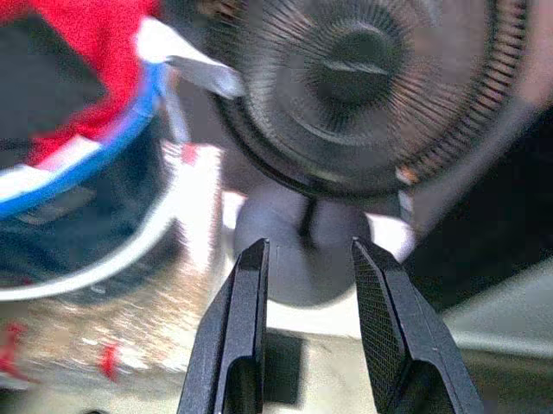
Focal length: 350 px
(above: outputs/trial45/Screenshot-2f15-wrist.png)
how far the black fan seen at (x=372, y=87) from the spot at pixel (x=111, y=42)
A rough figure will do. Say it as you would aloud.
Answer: twenty-six centimetres
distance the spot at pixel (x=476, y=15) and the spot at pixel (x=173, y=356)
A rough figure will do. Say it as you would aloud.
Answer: forty-nine centimetres
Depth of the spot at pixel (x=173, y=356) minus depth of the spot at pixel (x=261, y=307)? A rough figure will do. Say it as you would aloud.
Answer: thirty-five centimetres
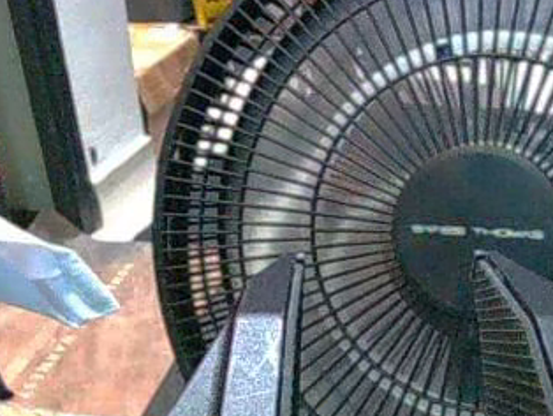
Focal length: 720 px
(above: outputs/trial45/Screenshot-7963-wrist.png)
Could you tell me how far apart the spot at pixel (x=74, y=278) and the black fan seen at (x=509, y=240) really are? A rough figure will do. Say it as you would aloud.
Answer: eighteen centimetres
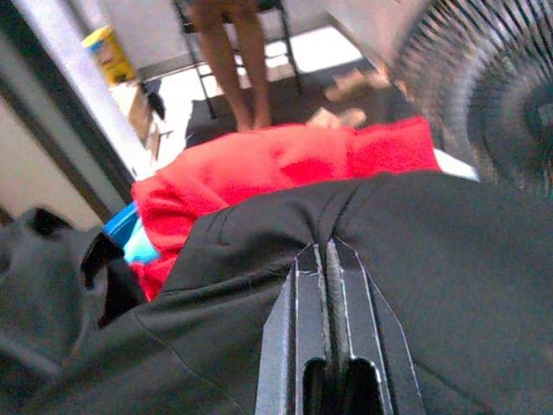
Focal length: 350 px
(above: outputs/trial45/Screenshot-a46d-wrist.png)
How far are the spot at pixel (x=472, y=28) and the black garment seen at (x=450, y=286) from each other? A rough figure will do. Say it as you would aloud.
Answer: thirty-one centimetres
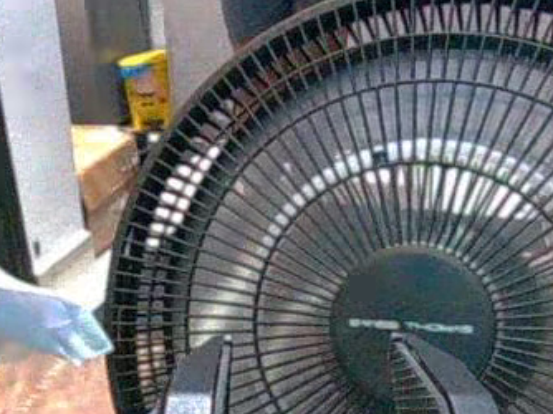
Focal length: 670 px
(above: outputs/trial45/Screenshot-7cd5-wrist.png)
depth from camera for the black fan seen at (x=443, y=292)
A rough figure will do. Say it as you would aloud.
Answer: thirty-one centimetres
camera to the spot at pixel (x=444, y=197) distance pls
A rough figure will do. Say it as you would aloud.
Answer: thirty-one centimetres
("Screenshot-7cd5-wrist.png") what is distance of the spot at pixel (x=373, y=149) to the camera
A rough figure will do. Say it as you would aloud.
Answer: thirty-three centimetres
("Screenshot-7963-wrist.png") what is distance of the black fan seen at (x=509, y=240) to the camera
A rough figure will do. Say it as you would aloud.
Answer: thirty-one centimetres
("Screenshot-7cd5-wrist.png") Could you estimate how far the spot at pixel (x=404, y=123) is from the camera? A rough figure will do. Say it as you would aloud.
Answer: thirty-two centimetres
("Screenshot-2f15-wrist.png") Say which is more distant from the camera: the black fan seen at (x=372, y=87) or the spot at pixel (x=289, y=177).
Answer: the spot at pixel (x=289, y=177)
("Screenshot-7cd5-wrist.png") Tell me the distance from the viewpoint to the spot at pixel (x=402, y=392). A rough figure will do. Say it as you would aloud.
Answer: ten centimetres
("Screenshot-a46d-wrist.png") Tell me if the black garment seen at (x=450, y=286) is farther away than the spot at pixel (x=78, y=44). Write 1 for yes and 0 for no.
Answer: 0
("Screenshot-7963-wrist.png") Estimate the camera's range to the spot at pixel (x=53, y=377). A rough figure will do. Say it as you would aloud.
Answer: ninety-five centimetres
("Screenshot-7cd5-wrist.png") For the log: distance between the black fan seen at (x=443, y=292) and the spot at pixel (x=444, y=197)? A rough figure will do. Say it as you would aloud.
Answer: four centimetres
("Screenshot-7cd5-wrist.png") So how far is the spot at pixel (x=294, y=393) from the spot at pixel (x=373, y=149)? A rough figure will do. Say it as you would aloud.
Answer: twelve centimetres
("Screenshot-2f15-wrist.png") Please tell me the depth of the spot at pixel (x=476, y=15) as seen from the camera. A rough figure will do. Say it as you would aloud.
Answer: thirty-one centimetres
